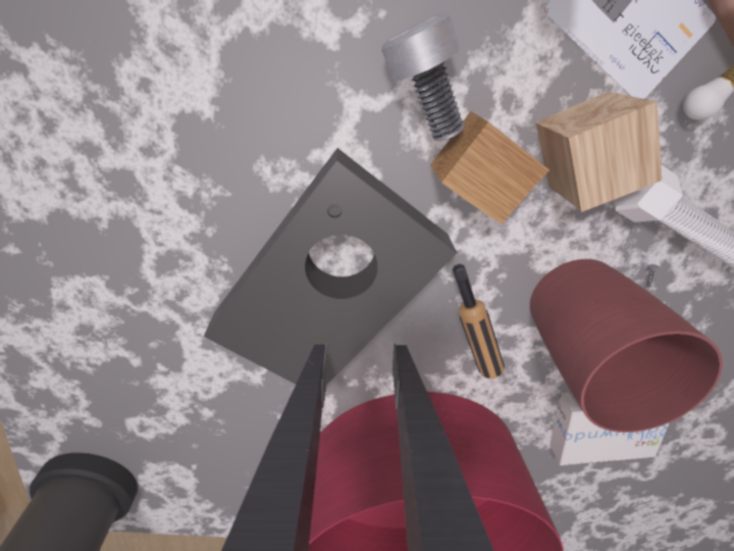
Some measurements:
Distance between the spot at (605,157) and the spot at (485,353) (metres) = 0.164
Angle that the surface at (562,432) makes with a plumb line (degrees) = 1
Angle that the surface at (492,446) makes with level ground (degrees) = 88
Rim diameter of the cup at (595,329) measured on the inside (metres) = 0.077
